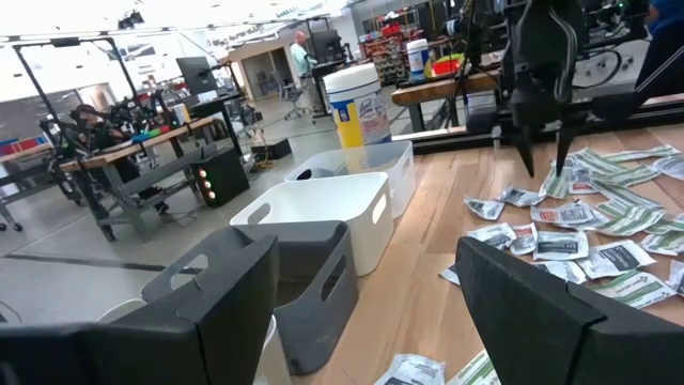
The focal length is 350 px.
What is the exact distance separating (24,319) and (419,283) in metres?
3.10

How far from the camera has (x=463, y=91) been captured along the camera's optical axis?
5.527ft

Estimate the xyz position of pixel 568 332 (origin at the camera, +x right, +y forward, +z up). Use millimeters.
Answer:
(41, 63, -25)

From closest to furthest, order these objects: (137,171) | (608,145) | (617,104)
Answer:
(617,104) < (608,145) < (137,171)

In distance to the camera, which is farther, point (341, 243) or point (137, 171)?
point (137, 171)

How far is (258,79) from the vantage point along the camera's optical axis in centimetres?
562.1

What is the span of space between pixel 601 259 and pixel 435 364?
0.20 m

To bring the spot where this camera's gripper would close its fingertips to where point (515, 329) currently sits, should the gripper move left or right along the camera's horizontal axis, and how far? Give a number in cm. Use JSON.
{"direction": "right", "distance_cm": 2.9}

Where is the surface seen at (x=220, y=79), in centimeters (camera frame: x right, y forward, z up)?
(-134.6, 376.3, 126.6)

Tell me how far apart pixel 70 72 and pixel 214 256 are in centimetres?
432.3

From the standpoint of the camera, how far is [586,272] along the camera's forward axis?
1.062 feet

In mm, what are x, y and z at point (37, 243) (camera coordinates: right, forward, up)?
(-3604, 4027, -562)

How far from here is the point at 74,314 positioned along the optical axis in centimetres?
221.6

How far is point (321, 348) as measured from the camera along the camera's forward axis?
11.96 inches

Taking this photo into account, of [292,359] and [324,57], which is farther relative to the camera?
[324,57]

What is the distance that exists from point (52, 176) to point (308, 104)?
4.02 metres

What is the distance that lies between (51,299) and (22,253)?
1.90 metres

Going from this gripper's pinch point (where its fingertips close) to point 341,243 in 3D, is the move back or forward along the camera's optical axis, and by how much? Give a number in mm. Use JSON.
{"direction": "forward", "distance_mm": 228}

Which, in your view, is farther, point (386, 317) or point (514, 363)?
point (386, 317)

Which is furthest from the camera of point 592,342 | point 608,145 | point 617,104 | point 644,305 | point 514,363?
point 608,145

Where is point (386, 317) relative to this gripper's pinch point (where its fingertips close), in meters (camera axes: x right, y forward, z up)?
(0.032, 0.236, -0.102)

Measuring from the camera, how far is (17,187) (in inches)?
192.12

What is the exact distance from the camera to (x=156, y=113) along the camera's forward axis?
3408 mm

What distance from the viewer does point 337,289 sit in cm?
32.6

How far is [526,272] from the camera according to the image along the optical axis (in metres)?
0.08

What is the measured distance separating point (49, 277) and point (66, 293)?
0.59 metres

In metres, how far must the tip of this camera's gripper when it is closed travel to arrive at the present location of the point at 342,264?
0.24
